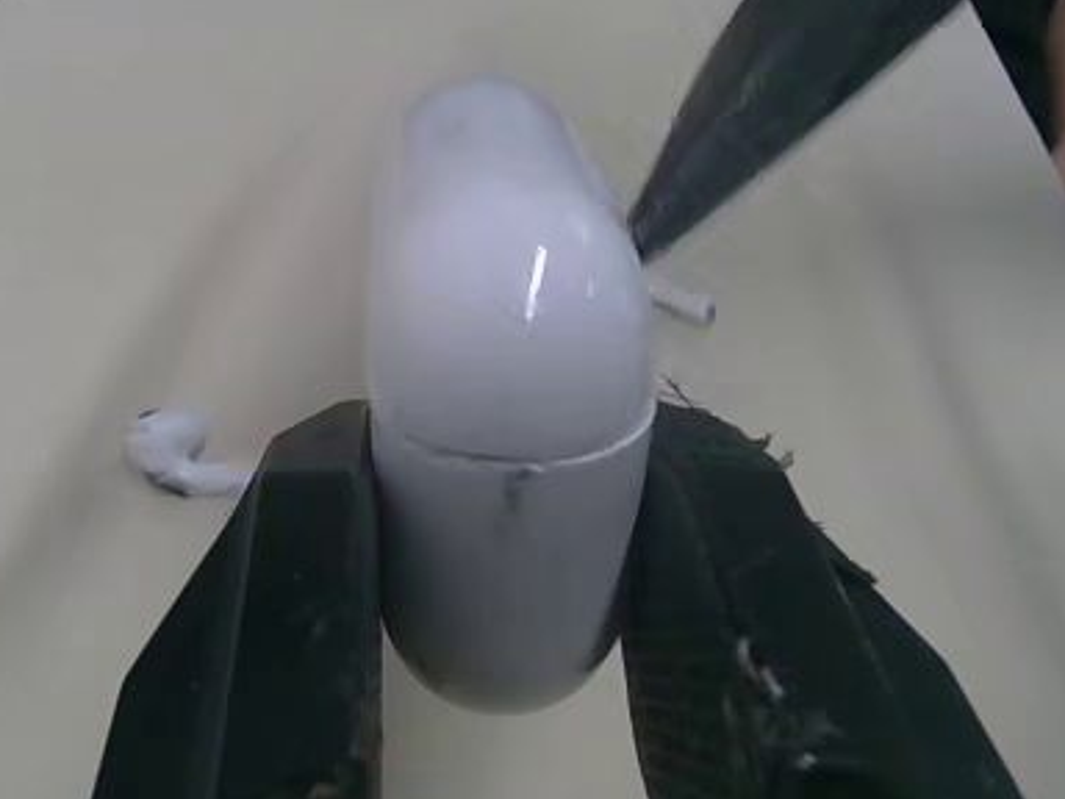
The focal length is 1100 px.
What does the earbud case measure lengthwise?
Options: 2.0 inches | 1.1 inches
2.0 inches
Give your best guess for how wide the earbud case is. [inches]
0.8 inches
